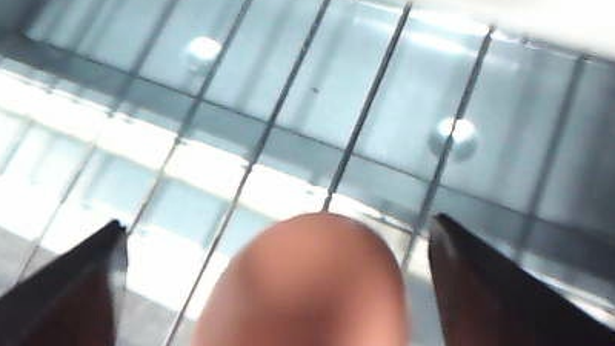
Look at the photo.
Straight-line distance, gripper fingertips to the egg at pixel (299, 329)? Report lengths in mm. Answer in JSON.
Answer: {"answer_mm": 20}
